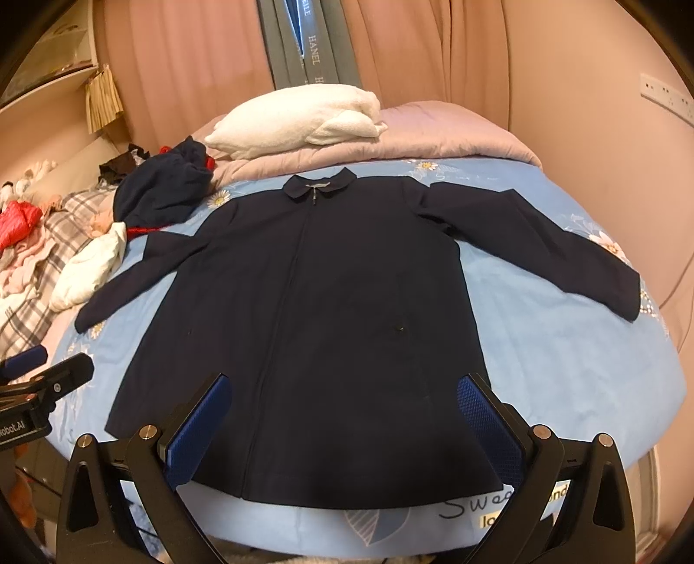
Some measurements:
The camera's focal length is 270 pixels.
camera-nearest of the spot at pixel column 323, row 218 and the spot at pixel column 313, row 258 = spot at pixel column 313, row 258
camera depth of the spot at pixel column 316, row 195 (cm) = 55.2
depth of the spot at pixel column 535, row 331 (cm) = 26.7
nearer of the spot at pixel column 437, row 129 and the spot at pixel column 260, row 265 = spot at pixel column 260, row 265
